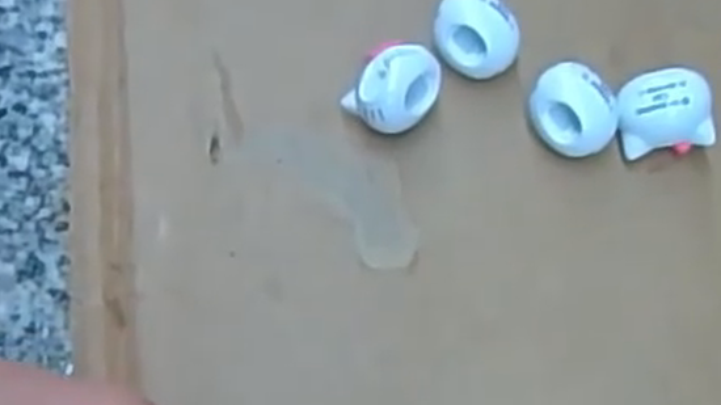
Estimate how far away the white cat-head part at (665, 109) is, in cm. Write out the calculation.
Edges: (617, 114), (712, 114)
Actual size ≈ 2.7 cm
Size in the image = 712 - 617 = 95 px
Focal length ≈ 1030 px
Distance = focal length · actual size / size in the image = 1030 · 2.7 / 95 = 29.3 cm
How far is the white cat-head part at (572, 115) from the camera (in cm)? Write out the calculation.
Edges: (572, 61), (572, 158)
Actual size ≈ 2.7 cm
Size in the image = 158 - 61 = 97 px
Distance = focal length · actual size / size in the image = 1030 · 2.7 / 97 = 28.7 cm
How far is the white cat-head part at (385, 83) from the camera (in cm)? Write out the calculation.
Edges: (425, 47), (368, 127)
Actual size ≈ 2.8 cm
Size in the image = √((425 - 368)² + (127 - 47)²) = 98 px
Distance = focal length · actual size / size in the image = 1030 · 2.8 / 98 = 29.4 cm
